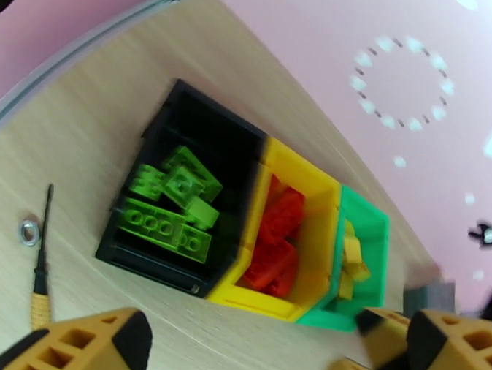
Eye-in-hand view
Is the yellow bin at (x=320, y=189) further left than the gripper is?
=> no
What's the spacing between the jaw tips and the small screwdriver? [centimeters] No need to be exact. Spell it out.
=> twenty-four centimetres
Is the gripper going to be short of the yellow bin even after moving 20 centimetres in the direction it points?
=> yes
